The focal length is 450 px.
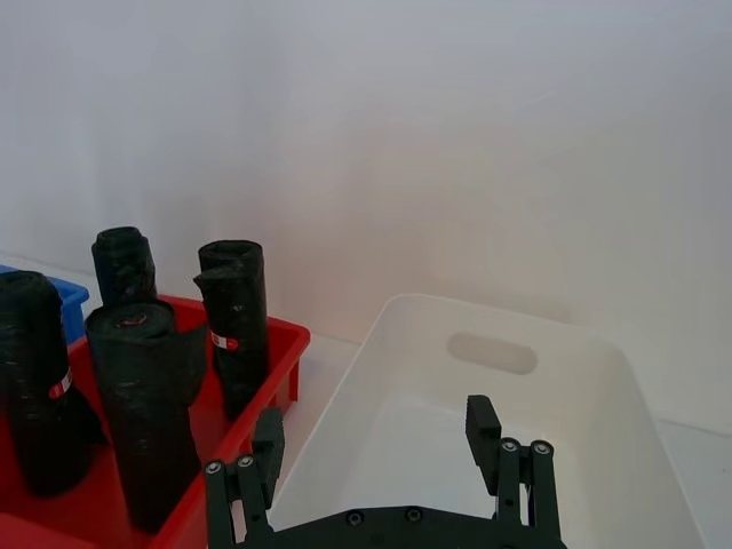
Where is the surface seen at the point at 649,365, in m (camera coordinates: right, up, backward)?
(0.274, -0.087, -0.429)

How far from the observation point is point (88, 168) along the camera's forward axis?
530 mm

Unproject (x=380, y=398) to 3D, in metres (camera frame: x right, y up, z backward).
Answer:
(0.015, -0.113, -0.412)

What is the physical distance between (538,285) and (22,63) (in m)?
0.599

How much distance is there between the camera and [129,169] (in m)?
0.513

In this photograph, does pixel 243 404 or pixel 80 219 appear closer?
pixel 243 404

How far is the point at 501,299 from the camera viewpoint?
0.446m

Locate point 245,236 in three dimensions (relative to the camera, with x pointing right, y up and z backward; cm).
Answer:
(-13.3, 4.4, -50.6)

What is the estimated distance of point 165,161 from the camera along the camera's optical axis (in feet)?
1.625

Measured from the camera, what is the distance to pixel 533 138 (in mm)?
376

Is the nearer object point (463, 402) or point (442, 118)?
point (442, 118)

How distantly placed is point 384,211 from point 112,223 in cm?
35.0

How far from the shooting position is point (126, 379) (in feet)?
0.787

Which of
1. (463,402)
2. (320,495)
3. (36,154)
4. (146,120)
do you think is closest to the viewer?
(320,495)

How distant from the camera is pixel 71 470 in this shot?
0.320 m

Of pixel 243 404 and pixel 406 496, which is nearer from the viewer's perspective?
pixel 406 496

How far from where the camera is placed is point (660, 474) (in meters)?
0.246

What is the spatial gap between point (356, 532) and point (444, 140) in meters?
0.351

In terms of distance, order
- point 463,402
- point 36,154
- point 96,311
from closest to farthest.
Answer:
point 96,311 < point 463,402 < point 36,154

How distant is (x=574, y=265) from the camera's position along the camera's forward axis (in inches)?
16.16

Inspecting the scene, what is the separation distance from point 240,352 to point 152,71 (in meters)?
0.310

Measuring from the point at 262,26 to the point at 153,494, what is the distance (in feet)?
1.268

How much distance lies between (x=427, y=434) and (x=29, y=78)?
1.874ft
